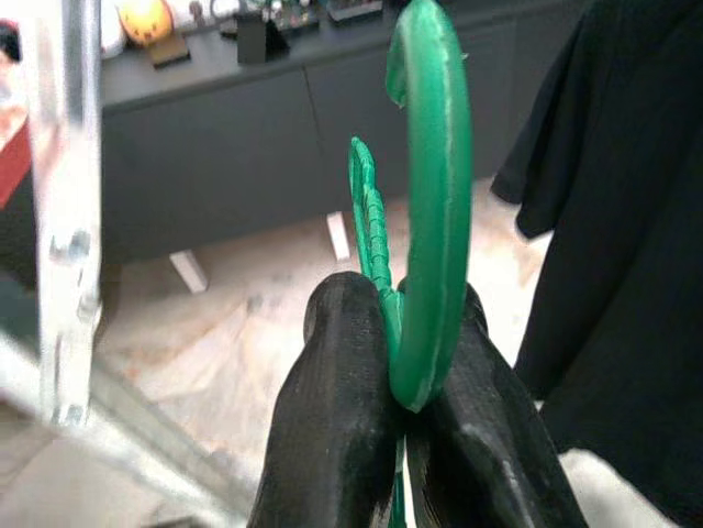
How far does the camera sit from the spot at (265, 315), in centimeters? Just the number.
104.2
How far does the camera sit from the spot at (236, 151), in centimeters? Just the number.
82.2
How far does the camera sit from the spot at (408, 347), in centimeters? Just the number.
5.6
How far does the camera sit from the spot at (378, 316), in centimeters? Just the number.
7.3
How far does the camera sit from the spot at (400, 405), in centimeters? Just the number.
6.2
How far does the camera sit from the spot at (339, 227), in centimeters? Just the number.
104.0
